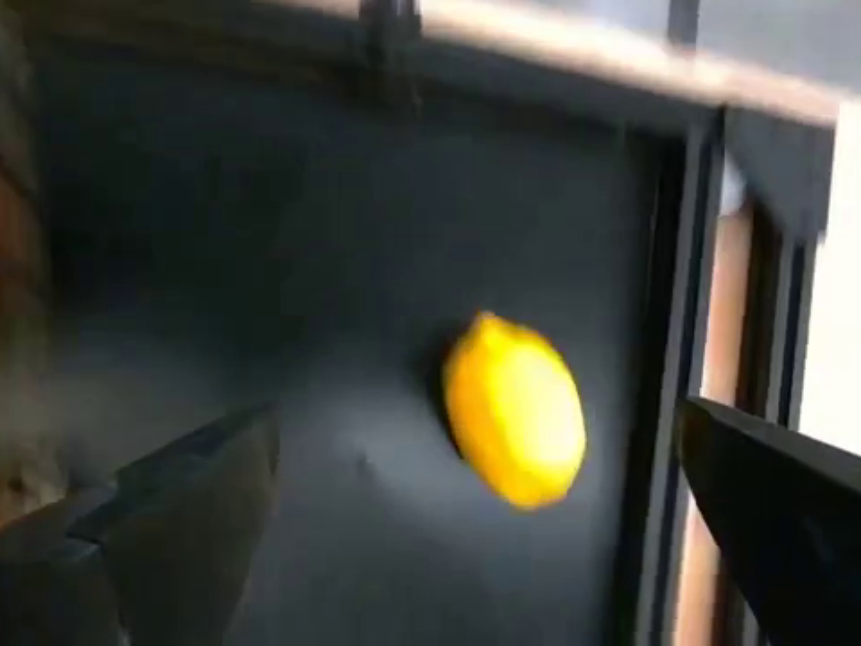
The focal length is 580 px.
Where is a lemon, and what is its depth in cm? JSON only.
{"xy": [517, 411], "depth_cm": 21.3}
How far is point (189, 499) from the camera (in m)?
0.072
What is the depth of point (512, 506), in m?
0.256
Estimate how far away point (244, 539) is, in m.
0.089
